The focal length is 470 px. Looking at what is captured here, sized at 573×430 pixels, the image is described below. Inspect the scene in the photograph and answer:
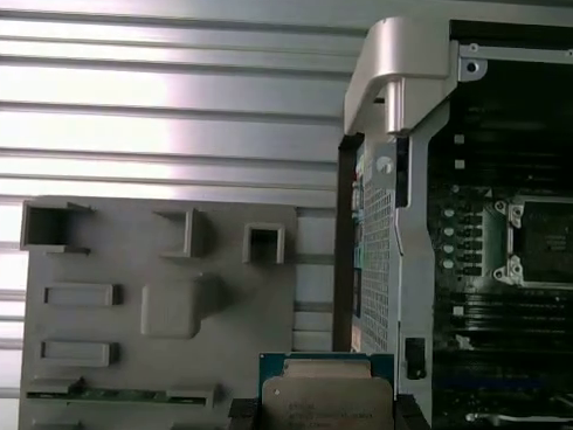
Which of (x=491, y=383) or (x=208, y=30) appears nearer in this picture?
(x=491, y=383)

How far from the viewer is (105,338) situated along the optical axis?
0.376 metres

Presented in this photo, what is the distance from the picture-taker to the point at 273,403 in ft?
0.483

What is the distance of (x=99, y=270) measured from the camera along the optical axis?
0.381m

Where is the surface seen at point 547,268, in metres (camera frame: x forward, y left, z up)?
(0.368, -0.213, -0.043)

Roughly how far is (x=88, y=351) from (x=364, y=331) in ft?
0.714

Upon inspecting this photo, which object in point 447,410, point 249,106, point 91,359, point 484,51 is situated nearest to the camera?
point 484,51

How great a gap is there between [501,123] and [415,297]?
0.715ft

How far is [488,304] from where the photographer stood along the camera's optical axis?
1.198 ft

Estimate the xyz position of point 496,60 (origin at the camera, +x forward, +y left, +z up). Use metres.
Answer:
(0.233, -0.106, 0.078)

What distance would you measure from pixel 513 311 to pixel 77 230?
0.362m

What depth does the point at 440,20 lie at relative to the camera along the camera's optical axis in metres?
0.231

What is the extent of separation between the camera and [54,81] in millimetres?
404

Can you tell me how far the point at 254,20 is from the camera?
0.410 m

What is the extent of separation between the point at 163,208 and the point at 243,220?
0.226 feet

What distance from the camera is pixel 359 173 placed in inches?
14.35

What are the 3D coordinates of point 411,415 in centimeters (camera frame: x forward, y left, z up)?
(13.7, -3.8, -6.1)

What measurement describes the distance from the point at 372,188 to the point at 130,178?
209mm

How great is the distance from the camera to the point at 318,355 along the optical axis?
0.159 m

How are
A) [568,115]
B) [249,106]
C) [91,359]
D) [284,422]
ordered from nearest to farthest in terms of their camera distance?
[284,422] → [568,115] → [91,359] → [249,106]

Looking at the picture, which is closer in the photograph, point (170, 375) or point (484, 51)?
point (484, 51)

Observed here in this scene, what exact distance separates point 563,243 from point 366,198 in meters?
0.178

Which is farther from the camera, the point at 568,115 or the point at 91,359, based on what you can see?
the point at 91,359
